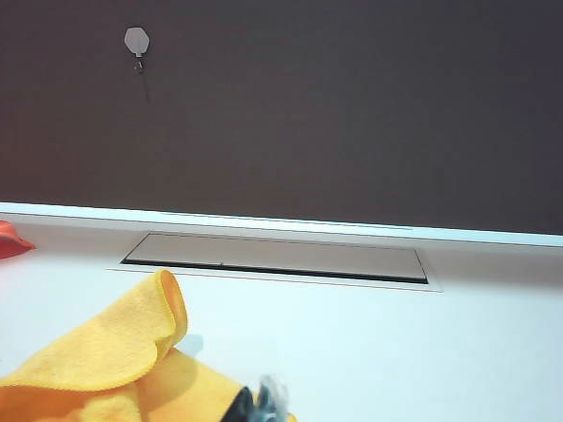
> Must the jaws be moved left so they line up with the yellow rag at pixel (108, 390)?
Yes.
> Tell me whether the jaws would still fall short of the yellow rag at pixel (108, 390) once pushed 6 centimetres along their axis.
Yes.
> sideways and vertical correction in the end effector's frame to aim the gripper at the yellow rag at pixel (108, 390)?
Left: 12.0 centimetres; down: 16.5 centimetres.
